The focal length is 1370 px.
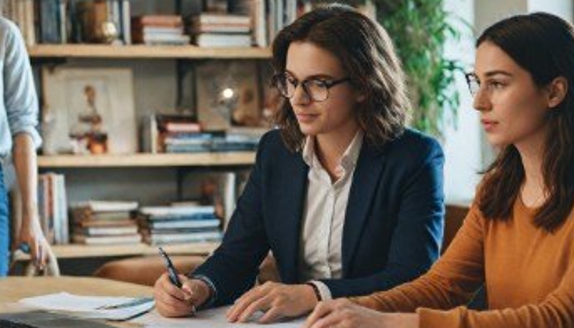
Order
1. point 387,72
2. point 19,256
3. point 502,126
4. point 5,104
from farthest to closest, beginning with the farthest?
point 19,256 → point 5,104 → point 387,72 → point 502,126

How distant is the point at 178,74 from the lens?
6.11 m

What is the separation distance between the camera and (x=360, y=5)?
20.8 ft

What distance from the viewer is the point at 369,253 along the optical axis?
273cm

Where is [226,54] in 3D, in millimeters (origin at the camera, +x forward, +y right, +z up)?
(5863, -259, 472)

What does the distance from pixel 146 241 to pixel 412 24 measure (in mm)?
1470

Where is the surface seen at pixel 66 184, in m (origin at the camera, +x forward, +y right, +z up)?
(5.90, -0.96, -0.09)

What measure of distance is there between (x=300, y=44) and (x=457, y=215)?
112 inches

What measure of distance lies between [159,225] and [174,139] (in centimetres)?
37

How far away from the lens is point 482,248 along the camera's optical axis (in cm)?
248

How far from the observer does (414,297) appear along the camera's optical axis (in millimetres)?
2422

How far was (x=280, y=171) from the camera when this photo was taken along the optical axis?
9.44 ft

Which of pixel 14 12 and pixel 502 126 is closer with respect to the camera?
pixel 502 126

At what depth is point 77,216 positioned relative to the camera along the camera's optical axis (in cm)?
579

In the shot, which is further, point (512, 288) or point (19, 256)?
point (19, 256)

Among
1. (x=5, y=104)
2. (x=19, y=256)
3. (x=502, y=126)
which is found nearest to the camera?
(x=502, y=126)

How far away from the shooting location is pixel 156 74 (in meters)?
6.07

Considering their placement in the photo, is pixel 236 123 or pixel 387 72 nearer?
pixel 387 72

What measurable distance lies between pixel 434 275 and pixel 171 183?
373cm

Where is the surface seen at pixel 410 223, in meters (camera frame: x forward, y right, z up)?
(2.69, 0.24, -0.12)

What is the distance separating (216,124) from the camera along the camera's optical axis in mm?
6085

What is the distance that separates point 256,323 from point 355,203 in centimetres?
46

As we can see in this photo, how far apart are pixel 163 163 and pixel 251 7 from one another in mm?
802
